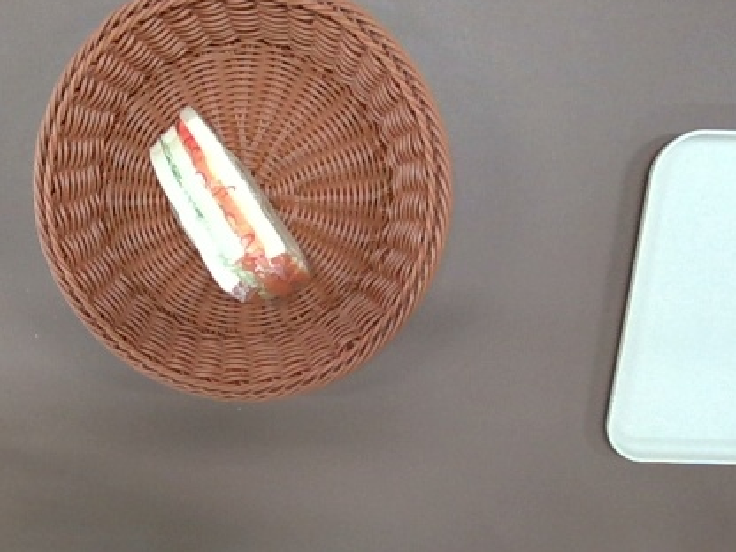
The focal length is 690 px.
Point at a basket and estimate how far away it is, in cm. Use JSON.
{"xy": [101, 292], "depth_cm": 52.2}
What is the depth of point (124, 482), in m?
0.606
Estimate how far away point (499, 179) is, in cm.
52.2
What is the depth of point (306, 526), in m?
0.612
